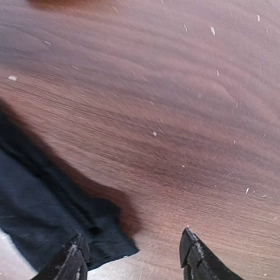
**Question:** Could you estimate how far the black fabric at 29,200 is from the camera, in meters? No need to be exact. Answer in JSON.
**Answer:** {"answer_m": 0.15}

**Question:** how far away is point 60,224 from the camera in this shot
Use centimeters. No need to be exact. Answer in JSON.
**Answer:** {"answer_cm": 15}

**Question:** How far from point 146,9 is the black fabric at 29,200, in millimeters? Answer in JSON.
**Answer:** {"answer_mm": 228}

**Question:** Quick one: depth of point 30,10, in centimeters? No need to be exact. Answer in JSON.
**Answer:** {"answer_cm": 18}

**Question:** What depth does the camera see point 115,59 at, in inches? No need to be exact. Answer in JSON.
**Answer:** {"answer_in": 7}

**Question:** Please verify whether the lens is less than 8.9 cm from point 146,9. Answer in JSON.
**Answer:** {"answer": false}

